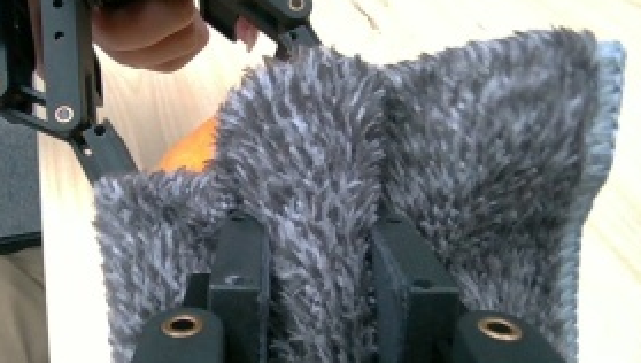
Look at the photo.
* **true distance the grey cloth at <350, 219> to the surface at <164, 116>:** 271 mm
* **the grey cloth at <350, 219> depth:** 85 mm
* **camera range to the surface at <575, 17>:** 443 mm
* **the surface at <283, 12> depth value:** 155 mm
